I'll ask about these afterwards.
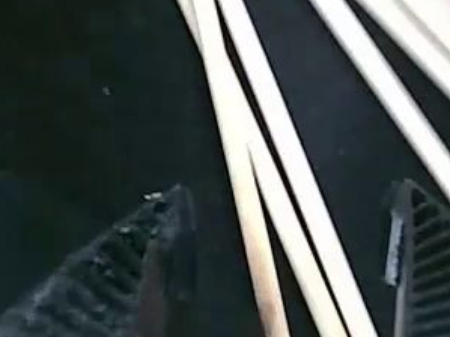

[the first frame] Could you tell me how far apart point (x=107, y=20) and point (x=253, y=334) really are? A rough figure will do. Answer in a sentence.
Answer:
Point (x=107, y=20) and point (x=253, y=334) sit about 8 centimetres from each other.
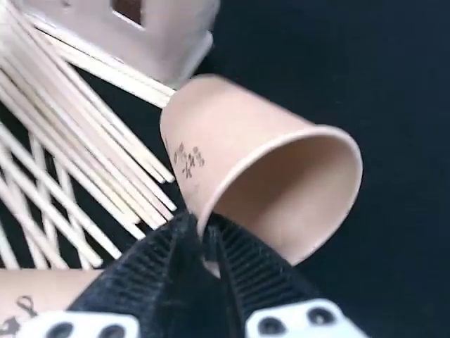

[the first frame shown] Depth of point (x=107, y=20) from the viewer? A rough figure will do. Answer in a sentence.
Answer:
Point (x=107, y=20) appears at a camera distance of 17 centimetres.
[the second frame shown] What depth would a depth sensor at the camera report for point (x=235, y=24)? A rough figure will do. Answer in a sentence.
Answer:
Point (x=235, y=24) appears at a camera distance of 25 centimetres.
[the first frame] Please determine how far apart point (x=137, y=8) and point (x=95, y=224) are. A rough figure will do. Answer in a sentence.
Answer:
Between point (x=137, y=8) and point (x=95, y=224), the distance is 6 centimetres.
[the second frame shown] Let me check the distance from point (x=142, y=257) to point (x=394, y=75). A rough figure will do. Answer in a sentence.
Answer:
A string stretched from point (x=142, y=257) to point (x=394, y=75) would measure 27 centimetres.
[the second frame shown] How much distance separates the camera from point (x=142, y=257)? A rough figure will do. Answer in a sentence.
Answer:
Looking through the camera, point (x=142, y=257) is about 10 centimetres away.
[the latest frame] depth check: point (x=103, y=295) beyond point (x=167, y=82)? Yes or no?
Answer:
no
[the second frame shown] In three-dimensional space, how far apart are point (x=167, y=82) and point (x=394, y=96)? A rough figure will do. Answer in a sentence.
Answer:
From point (x=167, y=82) to point (x=394, y=96) it is 19 centimetres.
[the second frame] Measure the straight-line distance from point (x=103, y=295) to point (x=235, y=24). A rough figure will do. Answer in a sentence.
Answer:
From point (x=103, y=295) to point (x=235, y=24) it is 22 centimetres.
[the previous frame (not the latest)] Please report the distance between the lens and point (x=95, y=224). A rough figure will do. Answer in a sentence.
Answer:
The z-distance from the camera to point (x=95, y=224) is 16 centimetres.
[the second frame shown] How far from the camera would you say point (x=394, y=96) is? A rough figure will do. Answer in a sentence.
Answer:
The distance between the lens and point (x=394, y=96) is 27 centimetres.
